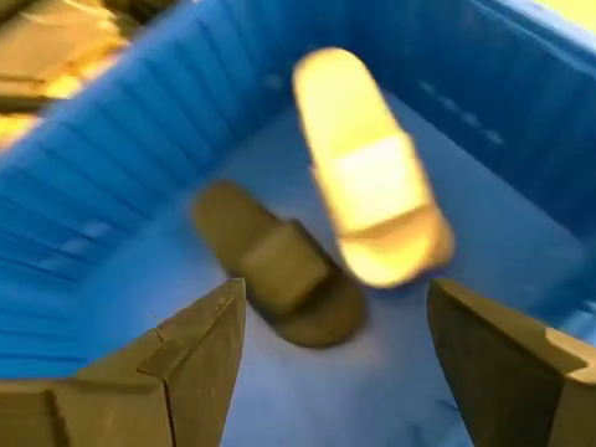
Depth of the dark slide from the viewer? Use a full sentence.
The camera sees the dark slide at a depth of 45.5 cm.

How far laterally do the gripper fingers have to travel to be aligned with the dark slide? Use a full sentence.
The lateral offset of the dark slide from the gripper fingertips is 2.9 cm to the left.

